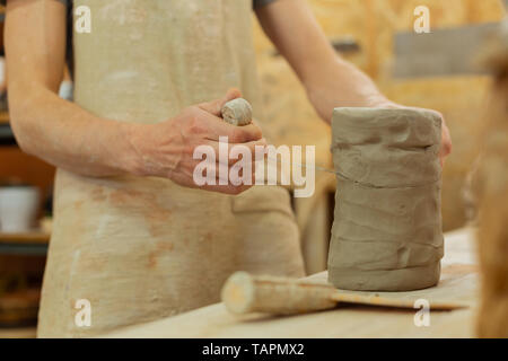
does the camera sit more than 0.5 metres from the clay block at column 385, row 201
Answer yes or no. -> Yes.
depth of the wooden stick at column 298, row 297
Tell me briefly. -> Looks like 0.919 metres.
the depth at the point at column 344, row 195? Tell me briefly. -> Estimated at 1.018 metres.
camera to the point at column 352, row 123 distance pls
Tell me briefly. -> The point at column 352, row 123 sits about 0.999 metres away.
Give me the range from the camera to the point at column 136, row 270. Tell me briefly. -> Somewhere near 1.200 metres.
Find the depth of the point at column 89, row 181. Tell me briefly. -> It's 1.215 metres away.
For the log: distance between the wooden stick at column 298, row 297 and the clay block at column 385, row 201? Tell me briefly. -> Best guess: 0.146 metres.
